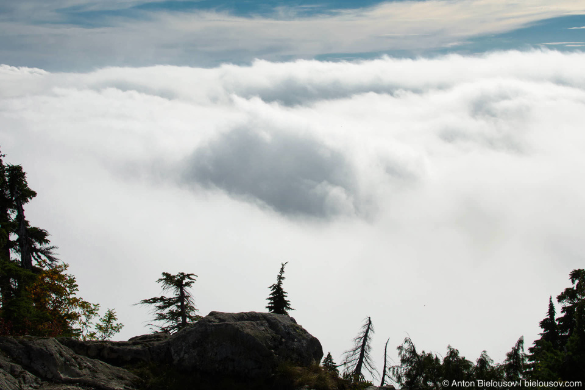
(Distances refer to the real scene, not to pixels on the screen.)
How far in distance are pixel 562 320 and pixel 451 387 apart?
19.0 meters

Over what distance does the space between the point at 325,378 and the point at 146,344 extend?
868 centimetres

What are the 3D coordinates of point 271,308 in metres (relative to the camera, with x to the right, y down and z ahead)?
(-1.64, 8.89, 31.08)

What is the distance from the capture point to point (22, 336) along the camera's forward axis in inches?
618

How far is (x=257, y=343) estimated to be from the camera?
1834 cm

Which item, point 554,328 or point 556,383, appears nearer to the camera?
point 556,383

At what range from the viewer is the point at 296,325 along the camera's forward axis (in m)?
21.8

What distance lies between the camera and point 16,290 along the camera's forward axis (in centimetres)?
2617

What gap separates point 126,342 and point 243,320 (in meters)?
5.75

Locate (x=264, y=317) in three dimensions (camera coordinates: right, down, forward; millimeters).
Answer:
(-1511, 6690, 21641)

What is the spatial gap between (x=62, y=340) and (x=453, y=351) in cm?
1717

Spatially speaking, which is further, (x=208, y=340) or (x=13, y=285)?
(x=13, y=285)

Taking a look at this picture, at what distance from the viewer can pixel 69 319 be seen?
26.5 metres

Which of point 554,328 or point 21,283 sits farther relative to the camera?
point 554,328

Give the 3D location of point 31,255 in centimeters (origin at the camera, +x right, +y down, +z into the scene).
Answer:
(-2282, 525, 3472)

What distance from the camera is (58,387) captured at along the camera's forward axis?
13922 millimetres

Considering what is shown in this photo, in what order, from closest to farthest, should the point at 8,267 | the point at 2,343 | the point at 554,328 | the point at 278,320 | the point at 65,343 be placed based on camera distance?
1. the point at 2,343
2. the point at 65,343
3. the point at 278,320
4. the point at 8,267
5. the point at 554,328

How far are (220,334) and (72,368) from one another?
599 cm

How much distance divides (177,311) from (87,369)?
11.7 metres

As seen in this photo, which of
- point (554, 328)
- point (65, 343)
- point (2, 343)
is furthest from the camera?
point (554, 328)

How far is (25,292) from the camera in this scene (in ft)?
80.9

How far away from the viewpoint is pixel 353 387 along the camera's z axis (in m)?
18.0

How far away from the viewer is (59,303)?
26859mm
